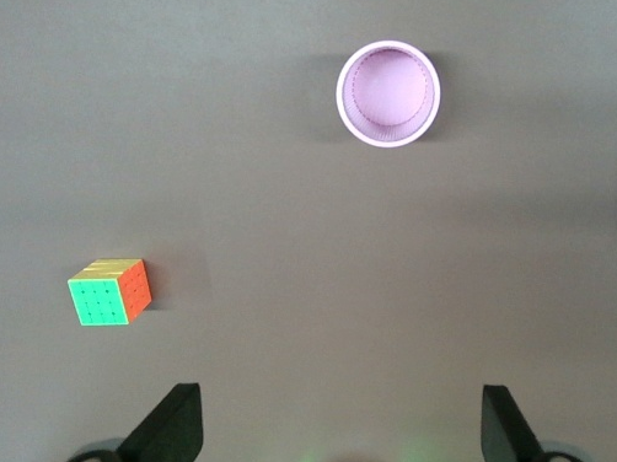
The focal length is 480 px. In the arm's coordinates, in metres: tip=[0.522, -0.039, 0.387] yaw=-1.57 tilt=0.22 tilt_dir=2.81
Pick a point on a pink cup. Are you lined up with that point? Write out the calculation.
Pink cup: at (389, 82)
Where the gripper would land: (387, 189)
Error right in the image ~ 0.003 m
Error up in the image ~ 0.115 m
Image right, in the arm's axes = (cos(yaw), sin(yaw)) = (cos(-1.57), sin(-1.57)) = (0.001, -1.000)
Image up, in the arm's axes = (-sin(yaw), cos(yaw)) = (1.000, 0.001)
Move = error right * image right + error up * image up = 0.003 * (0.001, -1.000) + 0.115 * (1.000, 0.001) = (0.115, -0.003) m
Target = tip + move = (0.522, -0.039) + (0.115, -0.003) = (0.637, -0.042) m
Length of the move = sqrt(0.115**2 + (-0.003)**2) = 0.115 m
Lined up (within 0.02 m)? 0.115 >= 0.02, so no
